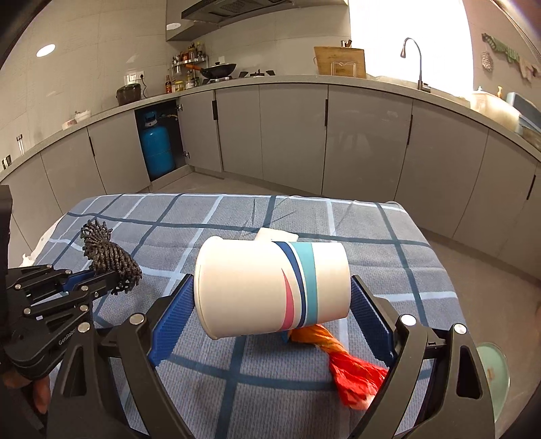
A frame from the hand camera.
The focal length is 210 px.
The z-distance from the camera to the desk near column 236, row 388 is 14.5 cm.
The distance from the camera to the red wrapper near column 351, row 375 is 12.5 cm.
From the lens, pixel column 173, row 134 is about 164.4 cm away.
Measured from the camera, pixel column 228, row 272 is 10.6 cm away.
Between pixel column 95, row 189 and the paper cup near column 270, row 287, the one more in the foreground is the paper cup near column 270, row 287.
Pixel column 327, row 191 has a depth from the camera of 119.4 cm.
